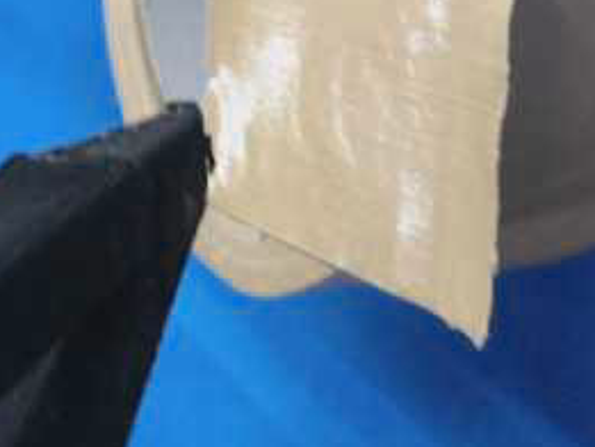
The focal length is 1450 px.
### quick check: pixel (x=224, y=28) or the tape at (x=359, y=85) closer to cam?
the tape at (x=359, y=85)

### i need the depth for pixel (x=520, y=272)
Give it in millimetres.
226mm

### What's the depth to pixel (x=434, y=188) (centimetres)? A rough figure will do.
16cm

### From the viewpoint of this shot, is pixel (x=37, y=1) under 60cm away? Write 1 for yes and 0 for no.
1

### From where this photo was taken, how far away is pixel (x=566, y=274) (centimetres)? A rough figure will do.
22cm

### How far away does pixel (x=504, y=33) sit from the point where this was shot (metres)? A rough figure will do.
0.15m

